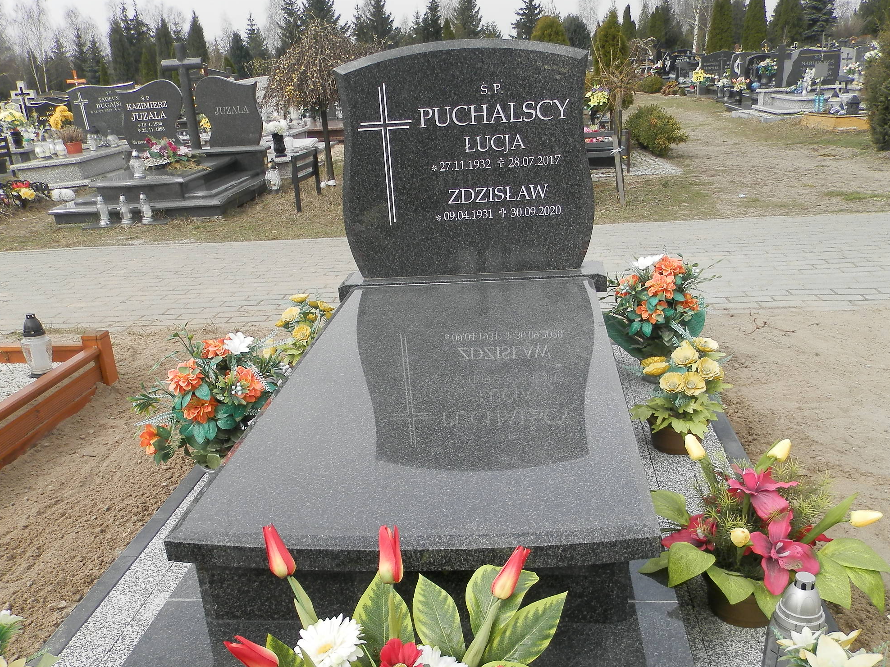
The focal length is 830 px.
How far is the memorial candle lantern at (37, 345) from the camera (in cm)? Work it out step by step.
Endpoints: (26, 314), (45, 373)
True size ≈ 24.1 cm
Size in pixels = √((45 − 26)² + (373 − 314)²) = 62 px
Depth = focal length × true size / size in pixels = 830 × 24.1 / 62 = 322.6 cm
